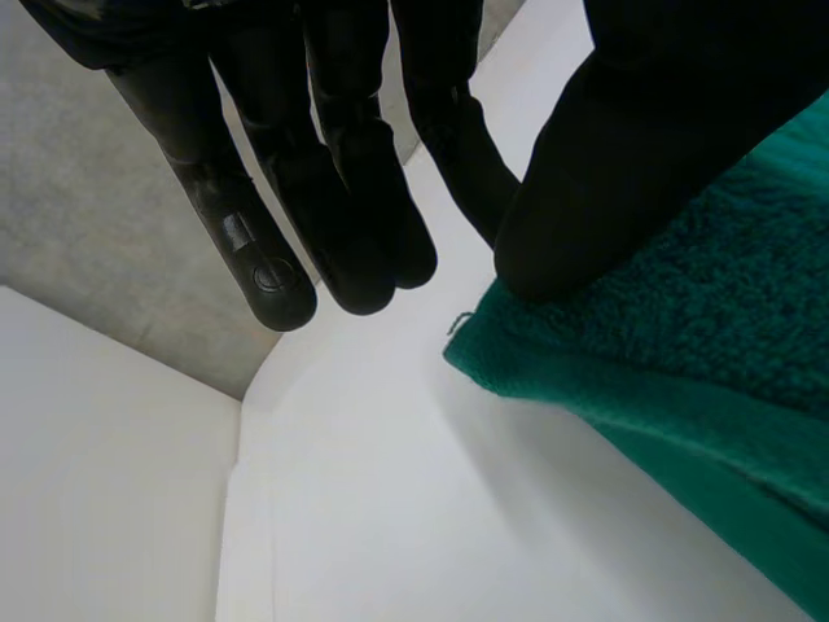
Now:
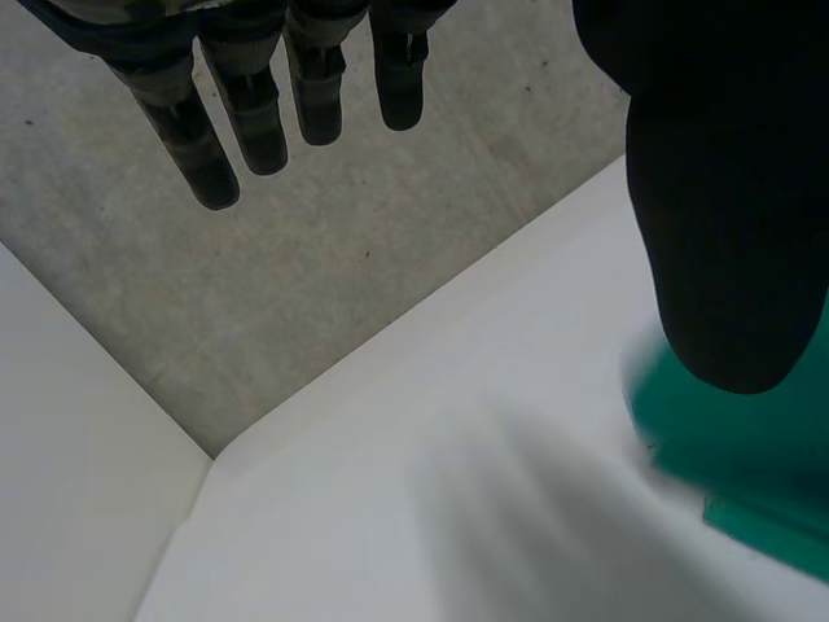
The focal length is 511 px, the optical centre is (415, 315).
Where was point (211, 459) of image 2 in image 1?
[239, 401]
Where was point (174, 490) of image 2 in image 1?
[210, 443]
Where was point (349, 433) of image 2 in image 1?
[388, 311]
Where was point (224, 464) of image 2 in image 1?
[255, 400]
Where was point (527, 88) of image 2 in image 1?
out of view
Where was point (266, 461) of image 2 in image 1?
[300, 379]
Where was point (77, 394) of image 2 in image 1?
[56, 374]
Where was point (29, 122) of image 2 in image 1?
out of view
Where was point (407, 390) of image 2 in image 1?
[442, 238]
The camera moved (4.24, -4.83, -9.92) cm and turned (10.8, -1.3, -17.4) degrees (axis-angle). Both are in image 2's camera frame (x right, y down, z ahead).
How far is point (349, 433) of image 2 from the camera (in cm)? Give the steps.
Same point in image 1: (388, 311)
Lens distortion: small
With the camera's turn undone = (388, 311) rotated by (-10.8, 1.3, 17.4) degrees = (387, 400)
Shift in x = 387 − 349 = 38 px
Pixels from centre = 387 − 415 = -28 px
Depth = (focal length × move right − pixels from centre × move ahead) / shift = (511 × 4.24 − (-28) × (-9.92)) / 38 = (2166.64 − 277.76) / 38 = 1888.88 / 38 = 49.7 cm
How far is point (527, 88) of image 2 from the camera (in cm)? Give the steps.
Same point in image 1: out of view, so can't triangulate
Depth by eye ≈ 68.9 cm
